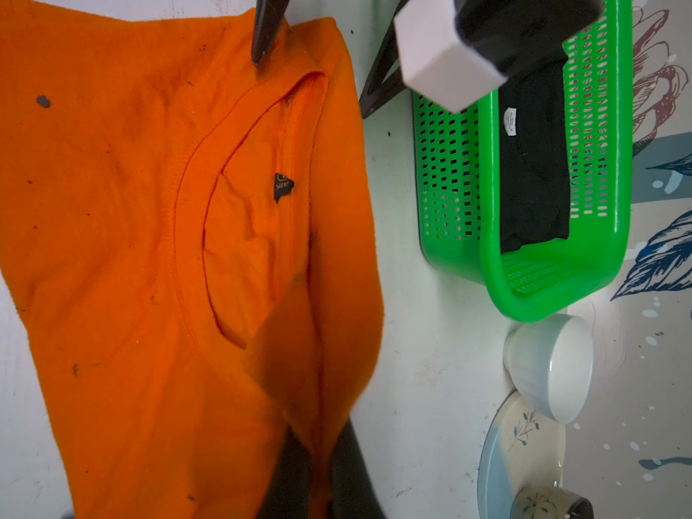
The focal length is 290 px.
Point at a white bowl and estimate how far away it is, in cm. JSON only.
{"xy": [551, 367], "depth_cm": 32.8}
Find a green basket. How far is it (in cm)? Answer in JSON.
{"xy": [555, 290], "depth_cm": 27.0}
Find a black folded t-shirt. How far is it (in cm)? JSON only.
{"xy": [532, 185], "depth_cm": 33.0}
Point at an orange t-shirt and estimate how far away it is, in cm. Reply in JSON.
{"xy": [116, 213], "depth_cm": 16.7}
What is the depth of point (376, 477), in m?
0.288
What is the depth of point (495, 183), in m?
0.207
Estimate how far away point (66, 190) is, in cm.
15.5
